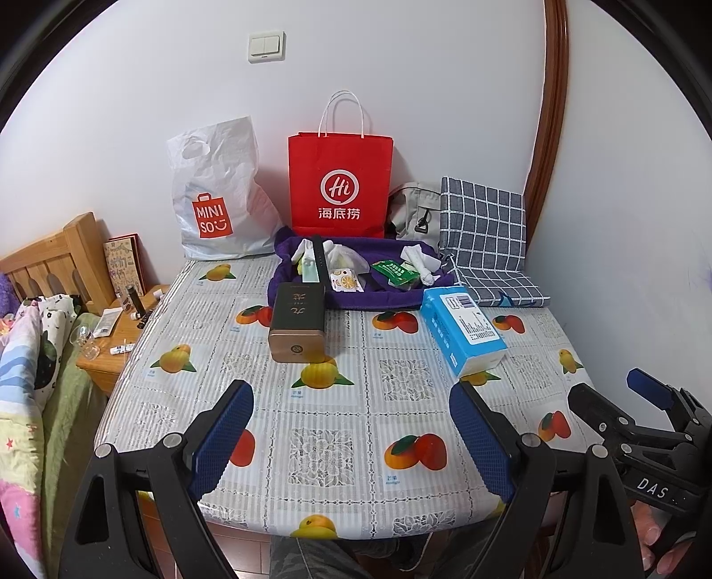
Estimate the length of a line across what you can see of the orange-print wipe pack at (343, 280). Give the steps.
Actual size ≈ 5.5 cm
Edges: (330, 280), (358, 280)
Apparent size = 358 - 330 = 28 px
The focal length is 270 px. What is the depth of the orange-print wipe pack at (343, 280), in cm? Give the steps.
Depth = focal length * actual size / apparent size = 270 * 5.5 / 28 = 53.0 cm
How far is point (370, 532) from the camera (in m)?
0.234
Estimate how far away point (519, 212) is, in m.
0.592
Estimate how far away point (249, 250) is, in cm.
58.3
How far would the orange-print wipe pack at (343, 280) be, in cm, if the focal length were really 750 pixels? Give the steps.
Depth = focal length * actual size / apparent size = 750 * 5.5 / 28 = 147.3 cm
